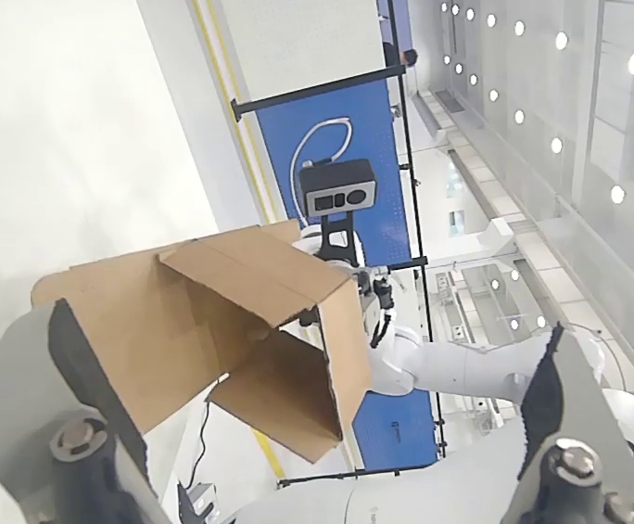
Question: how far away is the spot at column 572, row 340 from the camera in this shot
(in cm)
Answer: Depth: 10.7 centimetres.

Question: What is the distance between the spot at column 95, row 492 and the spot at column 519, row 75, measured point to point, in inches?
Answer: 316.9 inches

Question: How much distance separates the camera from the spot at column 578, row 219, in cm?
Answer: It's roughly 611.0 centimetres from the lens.

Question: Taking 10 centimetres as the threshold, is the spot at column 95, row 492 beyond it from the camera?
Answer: Nope.

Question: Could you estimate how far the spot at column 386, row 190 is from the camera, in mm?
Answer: The spot at column 386, row 190 sits about 3494 millimetres away.

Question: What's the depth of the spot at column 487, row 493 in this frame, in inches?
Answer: About 19.1 inches.

